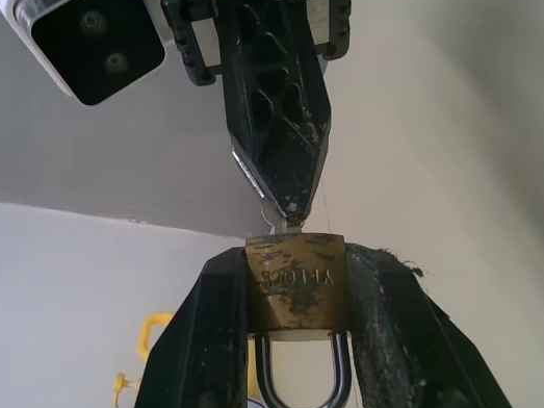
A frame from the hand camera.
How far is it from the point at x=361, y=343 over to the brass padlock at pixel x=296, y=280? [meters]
The distance separating the point at x=361, y=343 and the brass padlock at pixel x=296, y=280 is roughly 0.019 m.
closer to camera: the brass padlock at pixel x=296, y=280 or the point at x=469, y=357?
In this photo, of the brass padlock at pixel x=296, y=280 and the point at x=469, y=357, the one closer to the camera is the point at x=469, y=357.
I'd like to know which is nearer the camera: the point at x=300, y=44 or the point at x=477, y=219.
Out of the point at x=300, y=44 and the point at x=477, y=219, closest to the camera is the point at x=300, y=44.
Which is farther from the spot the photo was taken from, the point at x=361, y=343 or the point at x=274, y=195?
Of the pair the point at x=361, y=343 and the point at x=274, y=195, the one farther out is the point at x=274, y=195.
